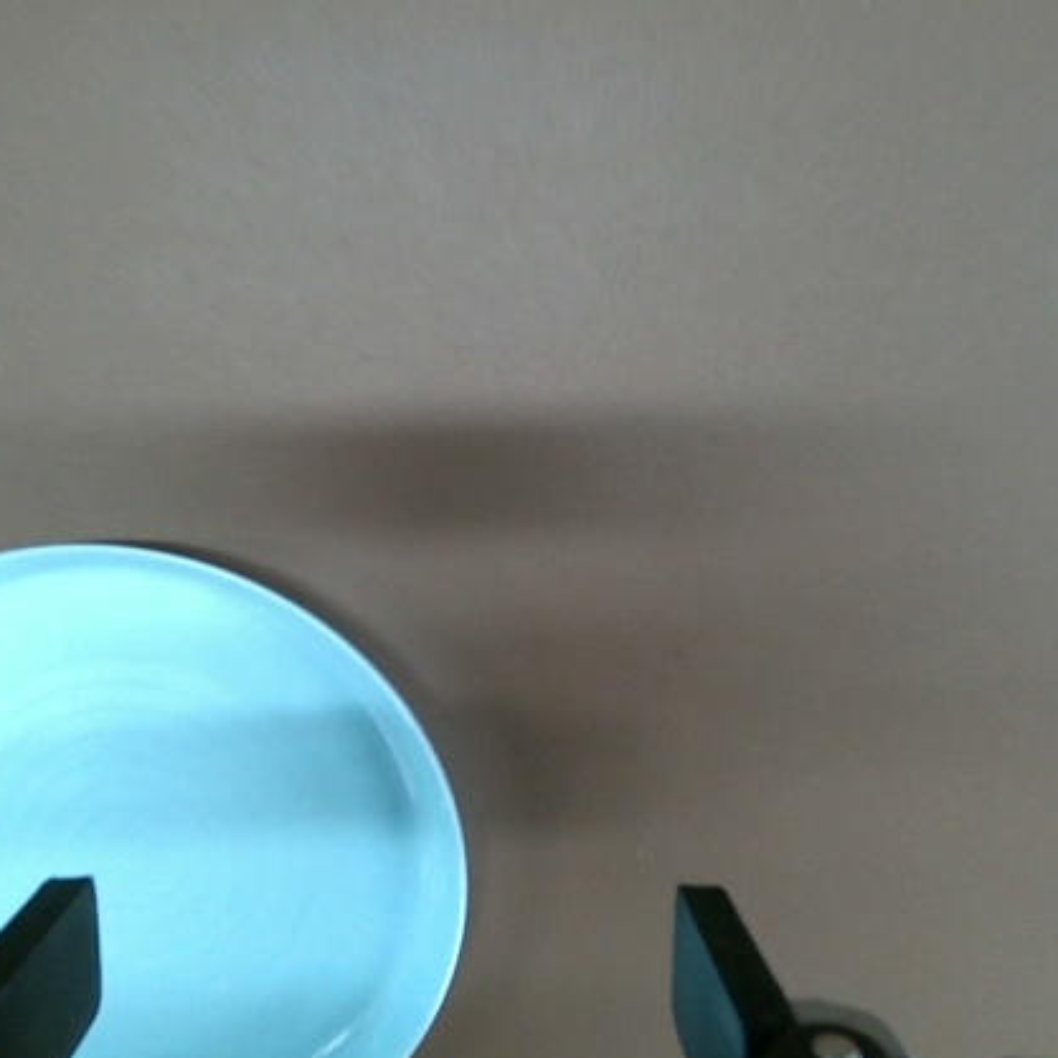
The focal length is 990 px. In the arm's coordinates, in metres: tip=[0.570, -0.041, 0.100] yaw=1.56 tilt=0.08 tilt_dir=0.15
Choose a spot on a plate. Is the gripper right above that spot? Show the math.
Plate: pixel (102, 828)
Spot straight below the gripper: (410, 715)
Error right in the picture: about -0.085 m
Error up in the picture: about -0.033 m
Picture right, in the arm's axes = (cos(yaw), sin(yaw)) = (cos(1.56), sin(1.56)) = (0.011, 1.000)
Picture up, in the arm's axes = (-sin(yaw), cos(yaw)) = (-1.000, 0.011)
Move = error right * picture right + error up * picture up = -0.085 * (0.011, 1.000) + (-0.033) * (-1.000, 0.011) = (0.032, -0.085) m
Target = tip + move = (0.570, -0.041) + (0.032, -0.085) = (0.602, -0.126) m
Length of the move = sqrt(0.032^2 + (-0.085)^2) = 0.091 m
Lined up (within 0.02 m)? 0.091 >= 0.02, so no
